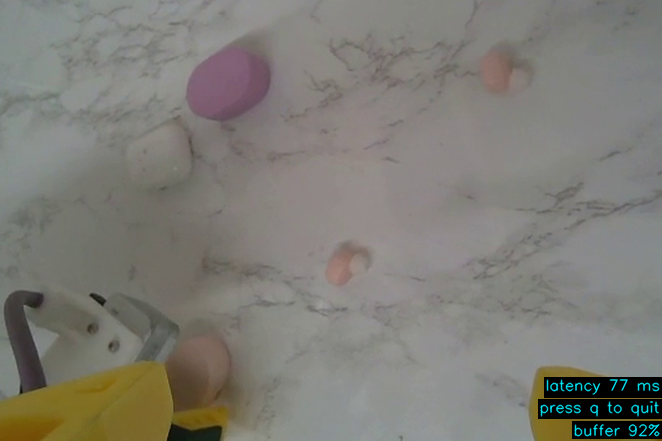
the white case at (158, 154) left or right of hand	left
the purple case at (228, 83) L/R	left
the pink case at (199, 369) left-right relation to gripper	left
